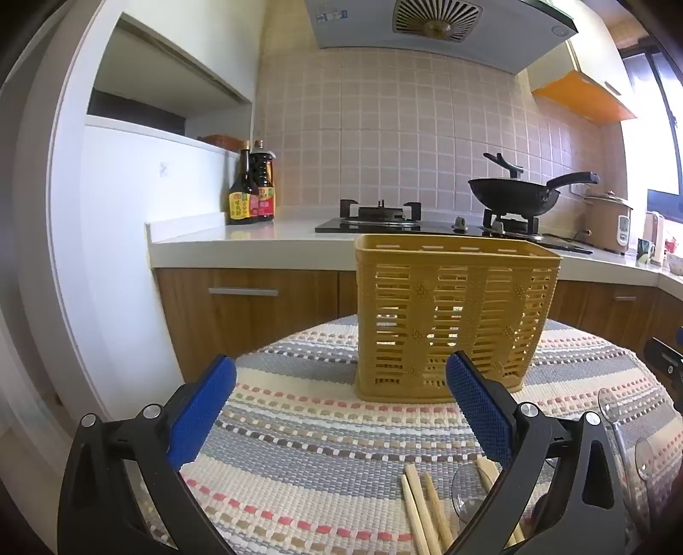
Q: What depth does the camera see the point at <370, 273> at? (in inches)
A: Somewhere near 8 inches.
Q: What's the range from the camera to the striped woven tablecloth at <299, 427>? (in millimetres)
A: I'd say 204 millimetres.
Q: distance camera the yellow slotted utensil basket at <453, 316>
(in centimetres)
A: 20 centimetres.
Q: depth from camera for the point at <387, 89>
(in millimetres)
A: I'd say 820 millimetres.
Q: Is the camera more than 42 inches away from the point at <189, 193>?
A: no
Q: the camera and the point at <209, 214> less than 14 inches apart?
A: no
